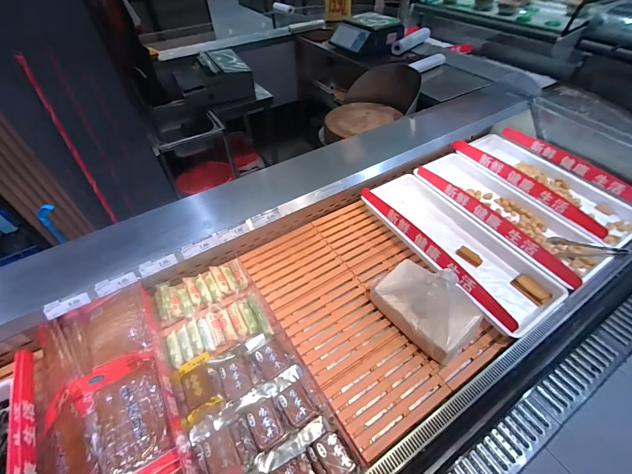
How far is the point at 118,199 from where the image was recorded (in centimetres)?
154.2

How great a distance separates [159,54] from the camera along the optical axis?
2110 mm

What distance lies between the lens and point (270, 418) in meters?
0.809

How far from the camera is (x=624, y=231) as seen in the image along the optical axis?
1.271 meters

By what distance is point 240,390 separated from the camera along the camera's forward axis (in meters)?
0.853

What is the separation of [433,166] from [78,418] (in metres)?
1.660

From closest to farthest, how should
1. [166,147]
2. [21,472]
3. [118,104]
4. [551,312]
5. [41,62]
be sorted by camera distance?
1. [21,472]
2. [551,312]
3. [41,62]
4. [118,104]
5. [166,147]

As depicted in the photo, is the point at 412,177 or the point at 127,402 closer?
the point at 127,402

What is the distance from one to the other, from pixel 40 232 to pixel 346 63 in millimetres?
2326

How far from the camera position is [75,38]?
1231 millimetres

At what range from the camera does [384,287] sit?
1.013 metres

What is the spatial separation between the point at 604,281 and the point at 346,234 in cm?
93.9

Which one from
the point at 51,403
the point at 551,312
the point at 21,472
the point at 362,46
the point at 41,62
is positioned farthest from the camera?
the point at 362,46

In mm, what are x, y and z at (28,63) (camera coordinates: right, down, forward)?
(-1080, -651, 1137)

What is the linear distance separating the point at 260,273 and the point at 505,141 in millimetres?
1473

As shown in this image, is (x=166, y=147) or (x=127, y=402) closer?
(x=127, y=402)

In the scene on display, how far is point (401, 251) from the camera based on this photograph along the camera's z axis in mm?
1235

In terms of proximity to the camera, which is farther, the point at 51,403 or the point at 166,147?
the point at 166,147

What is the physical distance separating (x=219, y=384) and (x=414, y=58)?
2061 millimetres

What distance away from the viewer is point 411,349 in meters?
0.985

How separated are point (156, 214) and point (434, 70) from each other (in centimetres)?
183.8

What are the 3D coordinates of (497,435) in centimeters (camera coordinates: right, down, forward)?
(80.0, 87.3, 133.6)

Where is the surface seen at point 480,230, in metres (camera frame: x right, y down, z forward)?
(0.664, -0.026, 1.220)
